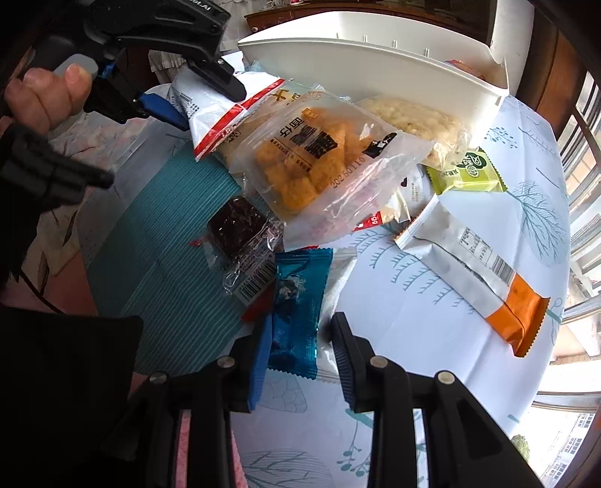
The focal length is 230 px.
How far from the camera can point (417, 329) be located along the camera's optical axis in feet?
0.416

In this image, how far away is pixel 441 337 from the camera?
12.1 centimetres

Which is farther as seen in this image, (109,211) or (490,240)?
(109,211)

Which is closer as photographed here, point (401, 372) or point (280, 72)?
point (401, 372)

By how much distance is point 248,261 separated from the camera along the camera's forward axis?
15.8 cm

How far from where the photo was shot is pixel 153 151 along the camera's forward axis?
10.62 inches

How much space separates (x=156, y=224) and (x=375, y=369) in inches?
9.20

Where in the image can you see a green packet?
(466, 173)

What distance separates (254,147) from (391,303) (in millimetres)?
144

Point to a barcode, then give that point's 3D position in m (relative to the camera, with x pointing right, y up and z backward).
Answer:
[255,283], at (-0.031, -0.017, -0.155)

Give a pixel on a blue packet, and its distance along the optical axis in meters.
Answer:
[297,300], 0.117 meters

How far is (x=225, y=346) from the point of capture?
14.6cm

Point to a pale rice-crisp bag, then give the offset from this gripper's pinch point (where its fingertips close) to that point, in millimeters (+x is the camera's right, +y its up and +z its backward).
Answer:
(413, 116), offset (84, 144, -5)

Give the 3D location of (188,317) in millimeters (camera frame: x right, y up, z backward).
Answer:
(-88, -45, -159)

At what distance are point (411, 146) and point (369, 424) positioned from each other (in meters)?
0.167

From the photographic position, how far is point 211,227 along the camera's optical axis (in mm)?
163

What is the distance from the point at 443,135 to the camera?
4.66 inches

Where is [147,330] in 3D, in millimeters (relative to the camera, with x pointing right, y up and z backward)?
(-136, -63, -162)

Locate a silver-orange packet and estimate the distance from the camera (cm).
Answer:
(477,270), 11.1 cm

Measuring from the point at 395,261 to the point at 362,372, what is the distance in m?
0.092

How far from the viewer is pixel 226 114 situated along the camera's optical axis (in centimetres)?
13.5

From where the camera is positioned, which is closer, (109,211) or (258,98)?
(258,98)
